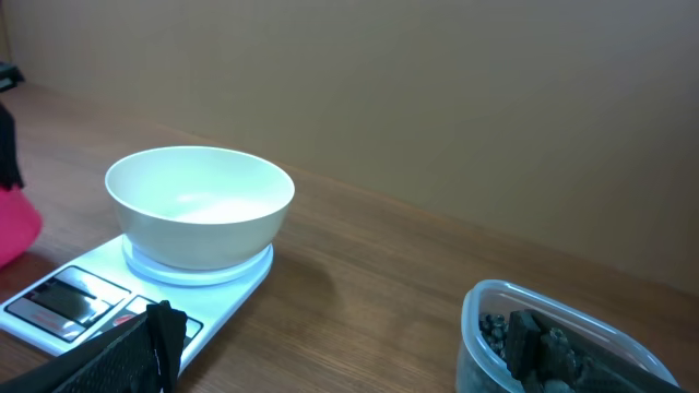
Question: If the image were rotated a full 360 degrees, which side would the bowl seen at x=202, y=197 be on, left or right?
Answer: left

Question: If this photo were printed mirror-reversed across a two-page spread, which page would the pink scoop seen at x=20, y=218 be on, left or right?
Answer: right

